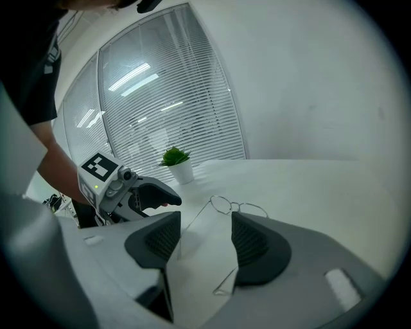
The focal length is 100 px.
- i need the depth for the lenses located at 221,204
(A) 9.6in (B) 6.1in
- A
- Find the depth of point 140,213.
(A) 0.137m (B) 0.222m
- A
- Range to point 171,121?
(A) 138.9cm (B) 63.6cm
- B
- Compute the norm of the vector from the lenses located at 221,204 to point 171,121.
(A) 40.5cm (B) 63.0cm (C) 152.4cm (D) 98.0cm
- B
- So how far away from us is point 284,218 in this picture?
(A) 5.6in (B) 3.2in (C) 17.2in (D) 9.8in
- A
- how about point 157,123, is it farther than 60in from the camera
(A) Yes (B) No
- B
